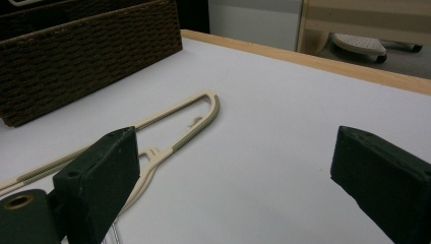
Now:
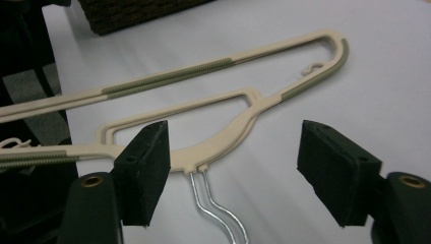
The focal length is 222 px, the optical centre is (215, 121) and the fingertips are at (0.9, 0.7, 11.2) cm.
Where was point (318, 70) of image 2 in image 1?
[199, 121]
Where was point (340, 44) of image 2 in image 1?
[213, 99]
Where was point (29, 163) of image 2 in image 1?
out of view
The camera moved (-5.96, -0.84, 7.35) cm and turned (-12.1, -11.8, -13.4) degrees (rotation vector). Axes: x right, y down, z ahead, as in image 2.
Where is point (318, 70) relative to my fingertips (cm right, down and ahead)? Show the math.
In image 1: (199, 121)
Lens distortion: small
Without the rotation = (199, 121) rotated by (12.1, 11.8, 13.4) degrees = (251, 75)
Parallax in x = 251 - 318 = -67 px
Pixels from centre = 251 - 215 = 36 px
Depth = (focal length * move right - pixels from centre * move ahead) / parallax = (222 * (-5.96) - 36 * 7.35) / (-67) = (-1323.12 - 264.6) / (-67) = -1587.72 / (-67) = 23.7 cm
Right of the camera ≈ 11.1 cm
Down from the camera ≈ -5.5 cm
Offset = (right, down, depth) - fingertips = (11.1, -5.5, 23.7) - (0.9, 0.7, 11.2) = (10.2, -6.2, 12.5) cm
Would closing now pinch that exact spot? no
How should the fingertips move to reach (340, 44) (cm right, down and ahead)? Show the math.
In image 1: (213, 99)
Lens distortion: small
Without the rotation = (213, 99) rotated by (12.1, 11.8, 13.4) degrees = (271, 55)
Parallax in x = 271 - 340 = -69 px
Pixels from centre = 271 - 215 = 56 px
Depth = (focal length * move right - pixels from centre * move ahead) / parallax = (222 * (-5.96) - 56 * 7.35) / (-69) = (-1323.12 - 411.6) / (-69) = -1734.72 / (-69) = 25.1 cm
Right of the camera ≈ 14.3 cm
Down from the camera ≈ -8.9 cm
Offset = (right, down, depth) - fingertips = (14.3, -8.9, 25.1) - (0.9, 0.7, 11.2) = (13.4, -9.6, 13.9) cm
Would closing now pinch that exact spot? no
